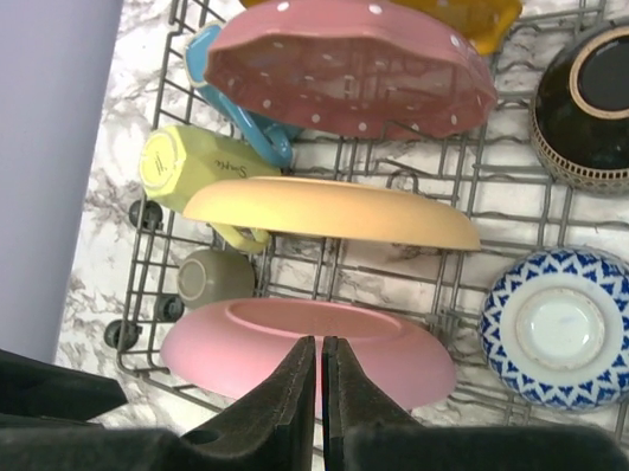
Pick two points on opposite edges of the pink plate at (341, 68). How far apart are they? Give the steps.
Physical size ~ 17.1 cm
Opposite edges: (208, 62), (488, 74)
Size in the image = sqrt((488 - 208)**2 + (74 - 62)**2) = 280 px
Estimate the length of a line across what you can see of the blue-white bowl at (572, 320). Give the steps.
Physical size ~ 10.3 cm
Opposite edges: (555, 407), (589, 248)
Size in the image = sqrt((589 - 555)**2 + (407 - 248)**2) = 163 px
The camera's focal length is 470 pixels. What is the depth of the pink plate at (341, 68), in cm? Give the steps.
Distance from the camera = focal length * physical size / size in the image = 470 * 17.1 / 280 = 28.7 cm
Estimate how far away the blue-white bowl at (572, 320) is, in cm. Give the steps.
Distance from the camera = focal length * physical size / size in the image = 470 * 10.3 / 163 = 29.7 cm
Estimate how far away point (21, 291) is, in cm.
65.2
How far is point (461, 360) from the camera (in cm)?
37.2
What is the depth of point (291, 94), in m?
0.37
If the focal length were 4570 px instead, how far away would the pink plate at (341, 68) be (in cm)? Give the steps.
Distance from the camera = focal length * physical size / size in the image = 4570 * 17.1 / 280 = 279.1 cm
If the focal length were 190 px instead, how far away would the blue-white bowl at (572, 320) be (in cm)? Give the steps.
Distance from the camera = focal length * physical size / size in the image = 190 * 10.3 / 163 = 12.0 cm
